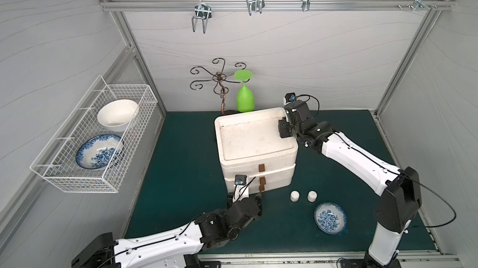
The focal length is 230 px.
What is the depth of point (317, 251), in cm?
79.7
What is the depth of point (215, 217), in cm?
61.1
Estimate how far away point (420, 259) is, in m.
0.791
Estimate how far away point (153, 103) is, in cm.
80.2
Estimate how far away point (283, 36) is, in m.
0.956
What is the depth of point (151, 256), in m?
0.463
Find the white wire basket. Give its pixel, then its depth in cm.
(94, 149), 65.4 cm
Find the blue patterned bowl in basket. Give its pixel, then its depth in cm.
(95, 152), 65.5 cm
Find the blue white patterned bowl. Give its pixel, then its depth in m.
(330, 219), 0.861 m
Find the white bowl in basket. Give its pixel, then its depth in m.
(115, 116), 0.742 m
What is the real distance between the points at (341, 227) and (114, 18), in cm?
114.6
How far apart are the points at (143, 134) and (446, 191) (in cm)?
90.0
